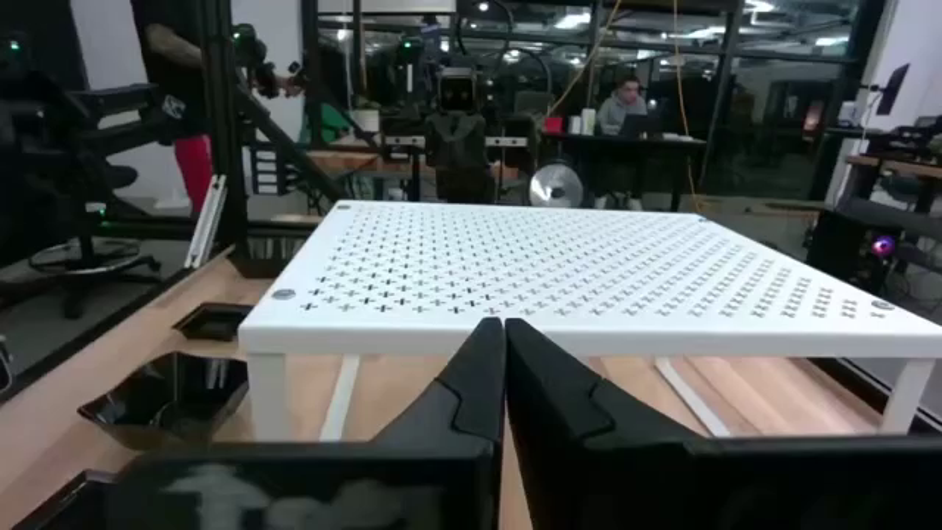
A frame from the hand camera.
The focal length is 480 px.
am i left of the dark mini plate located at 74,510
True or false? false
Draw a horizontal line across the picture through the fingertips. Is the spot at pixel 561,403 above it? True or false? False.
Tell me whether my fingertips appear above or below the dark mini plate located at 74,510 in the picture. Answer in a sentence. The fingertips appear above the dark mini plate located at 74,510 in the picture.
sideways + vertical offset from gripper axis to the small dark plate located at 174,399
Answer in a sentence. To line the gripper up with the small dark plate located at 174,399 in its own frame, it should move 239 mm to the left and 173 mm down.
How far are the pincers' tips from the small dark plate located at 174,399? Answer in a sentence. The small dark plate located at 174,399 sits 363 mm from the gripper's fingertips.
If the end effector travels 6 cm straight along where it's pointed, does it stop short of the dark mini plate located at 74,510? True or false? true
